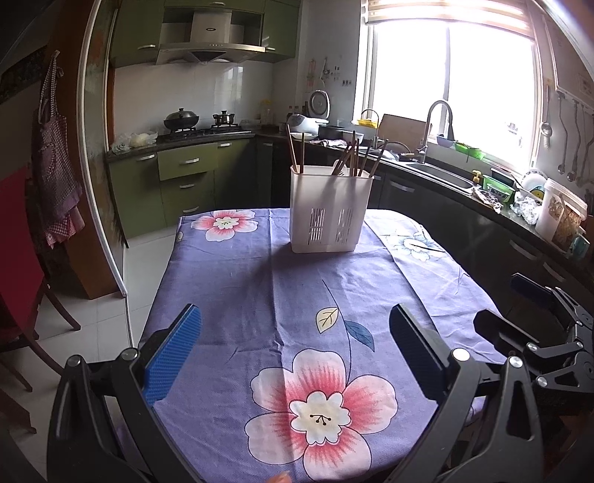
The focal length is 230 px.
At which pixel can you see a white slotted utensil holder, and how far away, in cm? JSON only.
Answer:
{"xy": [330, 209], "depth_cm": 39.7}

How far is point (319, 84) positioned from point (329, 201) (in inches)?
77.40

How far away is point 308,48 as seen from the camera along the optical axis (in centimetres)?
165.5

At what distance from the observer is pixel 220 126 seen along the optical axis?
1.85 meters

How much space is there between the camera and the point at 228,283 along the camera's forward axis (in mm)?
357

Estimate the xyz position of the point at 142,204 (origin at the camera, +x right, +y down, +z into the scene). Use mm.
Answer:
(-1216, -310, 1505)

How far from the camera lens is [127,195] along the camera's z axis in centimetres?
139.0

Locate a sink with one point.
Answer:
[441, 174]

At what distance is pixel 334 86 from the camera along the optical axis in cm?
163.9

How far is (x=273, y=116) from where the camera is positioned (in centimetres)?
228.4

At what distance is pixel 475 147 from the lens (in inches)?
40.65

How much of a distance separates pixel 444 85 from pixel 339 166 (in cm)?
149.5

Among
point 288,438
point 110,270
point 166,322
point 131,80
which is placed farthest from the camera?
point 131,80

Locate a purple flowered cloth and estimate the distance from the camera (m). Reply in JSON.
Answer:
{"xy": [297, 297], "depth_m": 0.341}

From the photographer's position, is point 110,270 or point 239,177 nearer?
point 110,270

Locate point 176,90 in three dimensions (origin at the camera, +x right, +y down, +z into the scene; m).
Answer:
(-1.133, -1.466, 1.610)

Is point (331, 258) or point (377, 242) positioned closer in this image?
point (331, 258)

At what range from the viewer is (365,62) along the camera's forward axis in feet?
4.57

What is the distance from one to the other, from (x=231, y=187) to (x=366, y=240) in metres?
1.68

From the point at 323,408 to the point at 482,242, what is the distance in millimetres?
866
